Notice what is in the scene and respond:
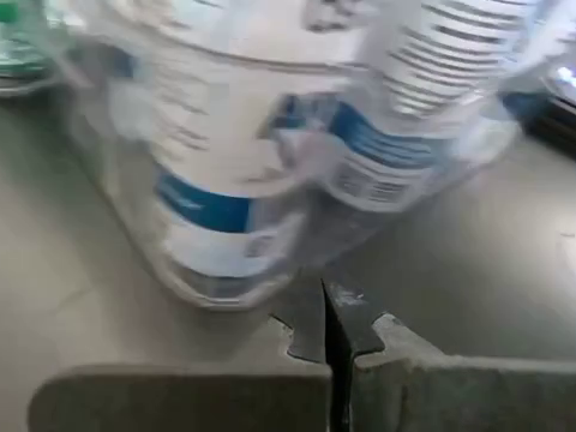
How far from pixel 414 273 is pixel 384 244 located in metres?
0.018

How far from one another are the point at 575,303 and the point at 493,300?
0.044 metres

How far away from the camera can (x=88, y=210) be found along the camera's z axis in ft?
0.526

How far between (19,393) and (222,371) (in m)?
0.019

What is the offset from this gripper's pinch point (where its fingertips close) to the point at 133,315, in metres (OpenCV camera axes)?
(-0.061, 0.017, 0.026)

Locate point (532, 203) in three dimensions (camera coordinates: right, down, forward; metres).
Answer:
(0.142, -0.007, 0.231)

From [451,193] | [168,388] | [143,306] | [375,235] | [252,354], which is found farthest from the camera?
[451,193]

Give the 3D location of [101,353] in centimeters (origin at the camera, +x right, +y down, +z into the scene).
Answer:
(-6.3, 4.6, 12.7)

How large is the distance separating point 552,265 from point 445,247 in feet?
0.190

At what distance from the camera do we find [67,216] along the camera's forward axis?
0.157 metres

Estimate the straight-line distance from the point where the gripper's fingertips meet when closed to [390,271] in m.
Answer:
0.077

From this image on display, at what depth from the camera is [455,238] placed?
19.9 centimetres

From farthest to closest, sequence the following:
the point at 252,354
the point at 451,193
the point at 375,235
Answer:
the point at 451,193
the point at 375,235
the point at 252,354

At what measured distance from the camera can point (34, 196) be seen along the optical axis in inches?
6.30

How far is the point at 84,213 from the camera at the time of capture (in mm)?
159

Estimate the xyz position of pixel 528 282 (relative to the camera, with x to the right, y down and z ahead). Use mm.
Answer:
(115, 32, 189)

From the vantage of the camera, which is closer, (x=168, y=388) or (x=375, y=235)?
(x=168, y=388)

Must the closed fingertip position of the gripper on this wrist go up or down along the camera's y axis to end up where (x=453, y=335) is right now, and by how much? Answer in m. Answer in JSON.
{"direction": "down", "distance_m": 0.030}

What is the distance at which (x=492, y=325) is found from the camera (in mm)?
168

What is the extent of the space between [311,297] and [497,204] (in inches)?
7.13

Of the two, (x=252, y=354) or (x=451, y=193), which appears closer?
(x=252, y=354)

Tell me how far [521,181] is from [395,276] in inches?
5.00

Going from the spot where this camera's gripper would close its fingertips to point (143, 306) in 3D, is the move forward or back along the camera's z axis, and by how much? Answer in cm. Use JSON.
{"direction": "forward", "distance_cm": 2.8}

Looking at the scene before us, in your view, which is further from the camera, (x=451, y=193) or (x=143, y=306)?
(x=451, y=193)

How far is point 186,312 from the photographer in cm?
13.9

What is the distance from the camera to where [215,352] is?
13.4 centimetres

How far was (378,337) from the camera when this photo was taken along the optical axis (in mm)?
66
